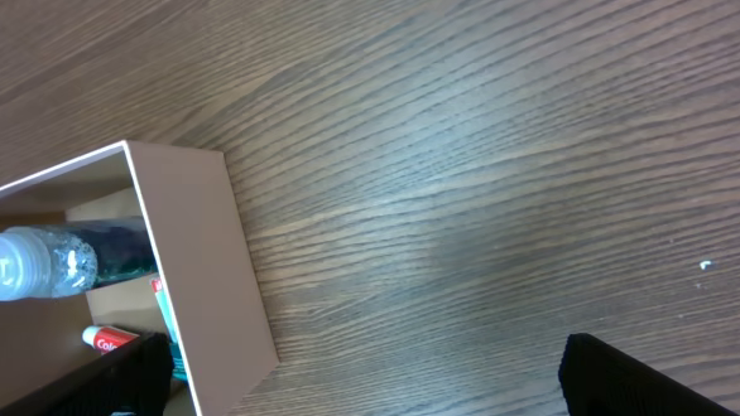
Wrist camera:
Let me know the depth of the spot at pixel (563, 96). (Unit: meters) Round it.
0.28 meters.
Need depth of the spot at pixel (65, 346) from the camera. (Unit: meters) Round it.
0.35 meters.
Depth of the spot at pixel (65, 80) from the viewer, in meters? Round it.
0.38 meters.
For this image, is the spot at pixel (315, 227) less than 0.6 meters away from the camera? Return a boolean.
True
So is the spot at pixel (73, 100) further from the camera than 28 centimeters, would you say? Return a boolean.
True
